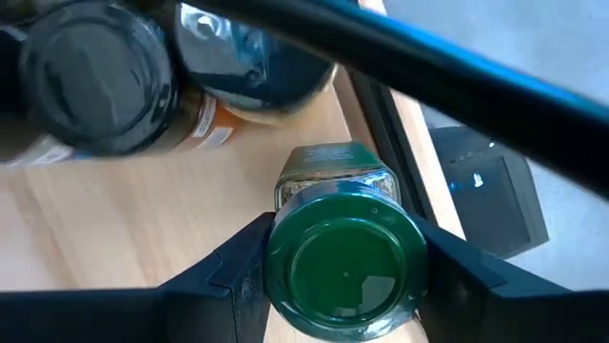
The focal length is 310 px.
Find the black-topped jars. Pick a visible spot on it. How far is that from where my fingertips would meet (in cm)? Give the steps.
Where the fingertips would meet: at (338, 224), depth ≈ 10.9 cm
Black-topped jars: at (100, 86), depth ≈ 8.0 cm
Forward = object depth − fingertip depth = 8.0 − 10.9 = -2.9 cm
Right of the fingertips ≈ -6.5 cm
Down from the fingertips ≈ -4.1 cm
Straight-line distance = √(forward² + right² + down²) = √((-2.9)² + (-6.5)² + (-4.1)²) = 8.2 cm
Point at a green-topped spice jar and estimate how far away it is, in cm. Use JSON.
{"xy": [345, 276], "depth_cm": 7.4}
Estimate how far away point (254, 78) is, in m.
0.08
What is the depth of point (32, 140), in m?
0.09
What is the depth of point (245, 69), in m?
0.08
